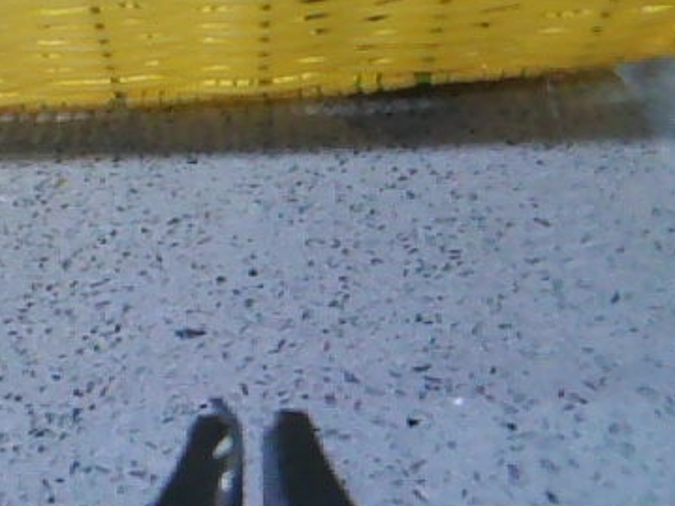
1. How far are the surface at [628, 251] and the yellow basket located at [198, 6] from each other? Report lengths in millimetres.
Around 112mm.
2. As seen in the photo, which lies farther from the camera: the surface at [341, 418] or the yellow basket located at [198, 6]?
The yellow basket located at [198, 6] is deeper.
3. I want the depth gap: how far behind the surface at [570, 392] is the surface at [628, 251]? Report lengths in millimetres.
Approximately 32mm.
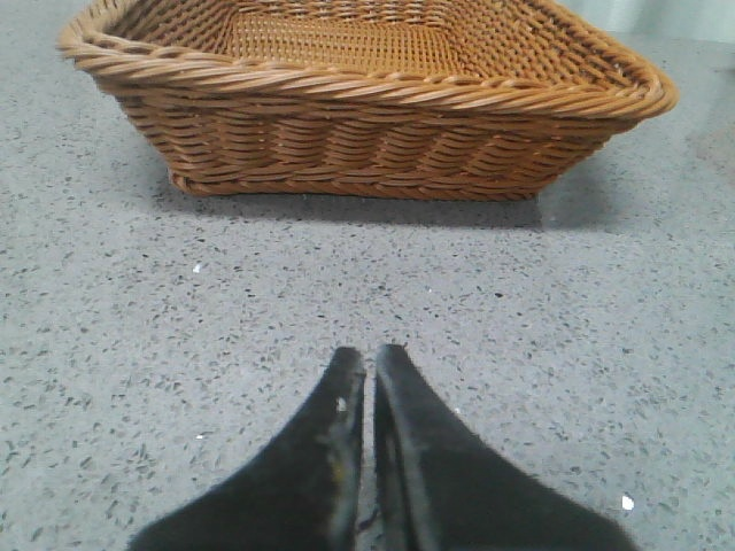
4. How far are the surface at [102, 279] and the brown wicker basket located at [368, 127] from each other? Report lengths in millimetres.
Around 110mm.
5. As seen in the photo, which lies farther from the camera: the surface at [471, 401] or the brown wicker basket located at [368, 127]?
The brown wicker basket located at [368, 127] is deeper.
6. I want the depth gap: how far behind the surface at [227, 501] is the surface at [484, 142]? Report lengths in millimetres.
Approximately 169mm.
